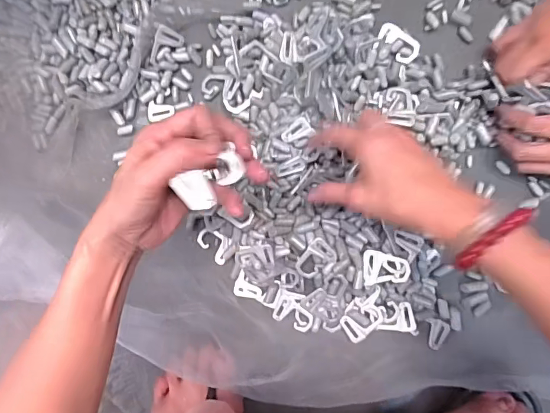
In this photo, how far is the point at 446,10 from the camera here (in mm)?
464

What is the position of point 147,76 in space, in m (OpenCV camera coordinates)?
(-0.137, -0.139, 0.453)

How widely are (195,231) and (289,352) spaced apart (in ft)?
0.53

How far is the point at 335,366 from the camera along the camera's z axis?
453 millimetres

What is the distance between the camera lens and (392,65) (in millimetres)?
464

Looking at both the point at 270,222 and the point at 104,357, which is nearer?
the point at 104,357

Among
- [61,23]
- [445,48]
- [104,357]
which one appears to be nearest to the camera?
[104,357]

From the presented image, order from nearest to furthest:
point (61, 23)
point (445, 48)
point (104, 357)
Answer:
point (104, 357)
point (61, 23)
point (445, 48)

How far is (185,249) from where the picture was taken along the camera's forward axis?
1.523ft

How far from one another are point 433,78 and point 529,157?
0.11 m

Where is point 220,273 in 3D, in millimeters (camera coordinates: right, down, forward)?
(-61, 74, 470)

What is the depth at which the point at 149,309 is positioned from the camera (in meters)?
0.44

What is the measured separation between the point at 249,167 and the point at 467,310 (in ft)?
0.99

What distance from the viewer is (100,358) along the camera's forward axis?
31.0 cm

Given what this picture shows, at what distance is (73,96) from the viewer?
1.454 feet

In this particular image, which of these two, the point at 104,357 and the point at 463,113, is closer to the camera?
the point at 104,357

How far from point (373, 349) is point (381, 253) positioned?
0.10m

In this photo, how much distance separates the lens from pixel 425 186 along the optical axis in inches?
12.93

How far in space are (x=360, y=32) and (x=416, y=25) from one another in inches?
2.40

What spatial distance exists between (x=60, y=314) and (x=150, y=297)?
0.15 meters

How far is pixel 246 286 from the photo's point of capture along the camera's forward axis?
473 mm

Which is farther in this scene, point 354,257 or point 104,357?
point 354,257

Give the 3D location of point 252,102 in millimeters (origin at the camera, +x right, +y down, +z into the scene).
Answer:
(-25, -108, 458)
